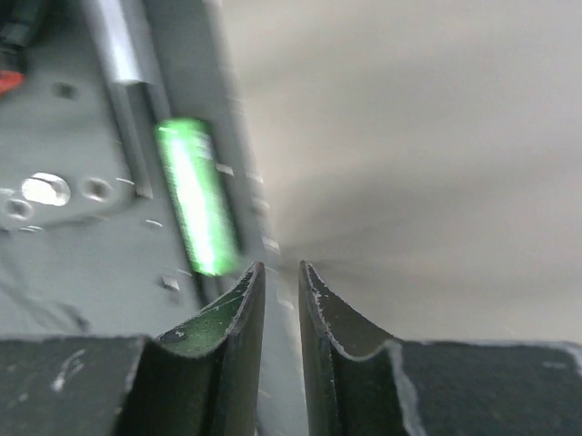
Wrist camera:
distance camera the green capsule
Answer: about 151 millimeters
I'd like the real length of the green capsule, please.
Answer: about 69 millimeters
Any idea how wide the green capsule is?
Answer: about 22 millimeters
